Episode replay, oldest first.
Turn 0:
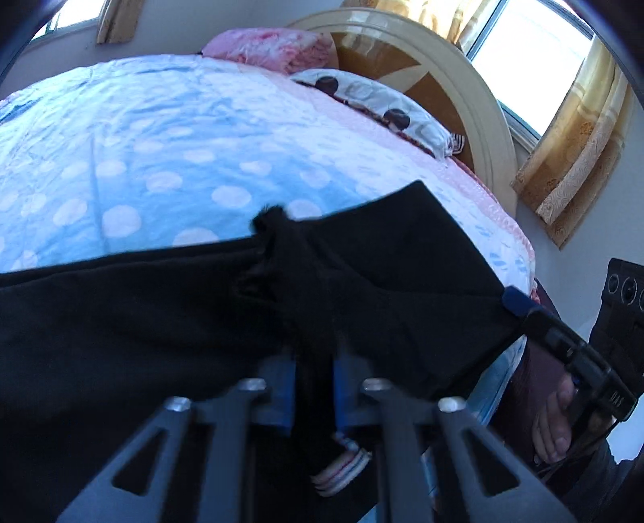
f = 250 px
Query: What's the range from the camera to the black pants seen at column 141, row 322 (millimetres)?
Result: About 94 millimetres
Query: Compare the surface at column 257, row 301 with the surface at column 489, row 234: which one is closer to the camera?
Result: The surface at column 257, row 301
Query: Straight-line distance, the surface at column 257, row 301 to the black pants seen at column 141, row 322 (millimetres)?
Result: About 60 millimetres
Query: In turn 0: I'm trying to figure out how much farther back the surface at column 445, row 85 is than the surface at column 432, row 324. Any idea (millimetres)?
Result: About 535 millimetres
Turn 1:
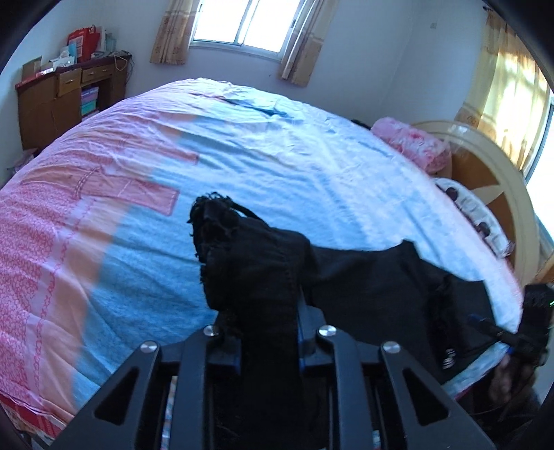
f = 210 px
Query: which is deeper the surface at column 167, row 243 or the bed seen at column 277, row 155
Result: The bed seen at column 277, row 155
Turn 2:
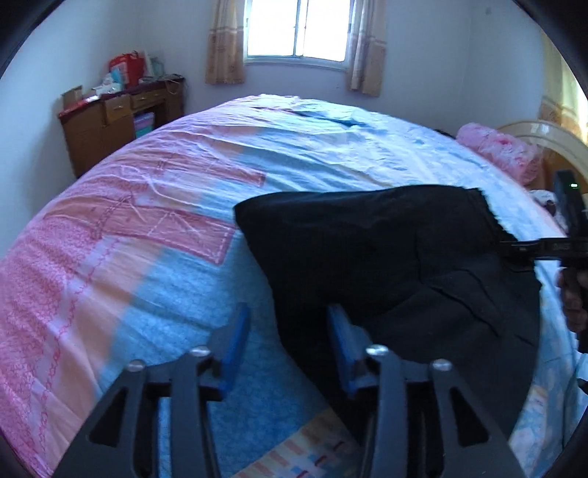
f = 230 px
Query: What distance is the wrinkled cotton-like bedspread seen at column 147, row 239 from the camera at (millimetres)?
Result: About 158 millimetres
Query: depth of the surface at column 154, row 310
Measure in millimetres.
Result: About 121 millimetres
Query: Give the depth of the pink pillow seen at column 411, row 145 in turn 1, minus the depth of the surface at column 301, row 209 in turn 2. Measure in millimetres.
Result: 918 millimetres
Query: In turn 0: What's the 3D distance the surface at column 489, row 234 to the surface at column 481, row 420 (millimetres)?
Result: About 246 millimetres
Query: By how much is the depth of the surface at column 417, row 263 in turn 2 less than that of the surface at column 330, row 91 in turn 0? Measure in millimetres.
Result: 524 millimetres
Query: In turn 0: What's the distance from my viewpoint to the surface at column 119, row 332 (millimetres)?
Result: About 87 millimetres
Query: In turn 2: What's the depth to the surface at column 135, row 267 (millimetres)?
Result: About 138 millimetres
